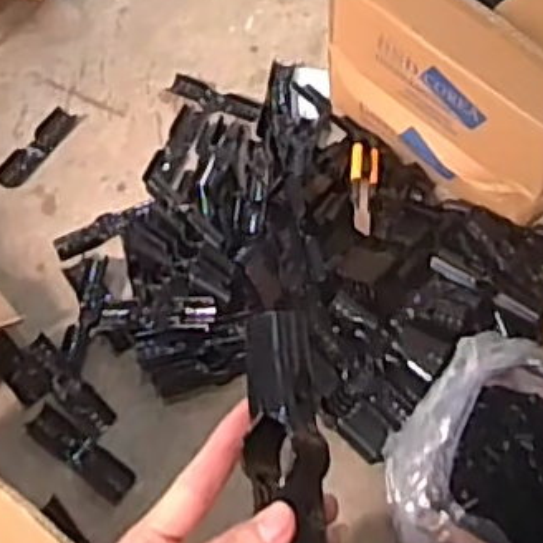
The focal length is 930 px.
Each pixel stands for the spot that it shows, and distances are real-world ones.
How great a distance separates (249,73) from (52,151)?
0.27m

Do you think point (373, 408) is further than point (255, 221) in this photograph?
No

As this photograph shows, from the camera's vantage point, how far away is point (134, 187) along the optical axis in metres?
1.13

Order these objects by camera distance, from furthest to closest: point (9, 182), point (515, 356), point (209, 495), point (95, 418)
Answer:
point (9, 182)
point (95, 418)
point (515, 356)
point (209, 495)

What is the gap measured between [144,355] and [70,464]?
0.13m

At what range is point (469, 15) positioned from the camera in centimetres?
77.9

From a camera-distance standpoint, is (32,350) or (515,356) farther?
(32,350)

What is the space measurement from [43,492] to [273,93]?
1.796 feet

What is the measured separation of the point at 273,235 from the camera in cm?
103.6

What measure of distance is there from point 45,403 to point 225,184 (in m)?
0.31

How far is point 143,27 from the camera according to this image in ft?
4.23

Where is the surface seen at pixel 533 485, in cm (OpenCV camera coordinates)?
(24.7, 19.9, 89.3)

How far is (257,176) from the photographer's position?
43.63 inches

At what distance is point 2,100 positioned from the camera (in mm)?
1221

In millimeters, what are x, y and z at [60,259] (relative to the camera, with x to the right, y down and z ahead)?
(-241, -17, 1090)

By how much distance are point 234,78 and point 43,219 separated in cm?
30.7

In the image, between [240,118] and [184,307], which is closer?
[184,307]

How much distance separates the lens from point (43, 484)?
97.9 cm

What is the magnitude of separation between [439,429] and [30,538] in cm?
34.8

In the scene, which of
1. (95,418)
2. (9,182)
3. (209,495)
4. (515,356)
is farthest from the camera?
(9,182)

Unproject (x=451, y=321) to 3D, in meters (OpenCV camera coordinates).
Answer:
(0.188, 0.052, 0.971)

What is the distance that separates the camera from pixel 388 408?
0.95 m

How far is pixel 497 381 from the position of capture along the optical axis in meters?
0.92
